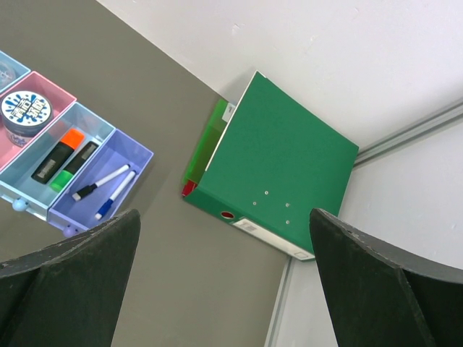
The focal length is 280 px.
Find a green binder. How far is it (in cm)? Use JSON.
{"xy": [278, 163], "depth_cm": 58.3}
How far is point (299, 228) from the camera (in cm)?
58.0
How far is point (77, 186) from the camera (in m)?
0.456
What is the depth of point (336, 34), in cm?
51.9
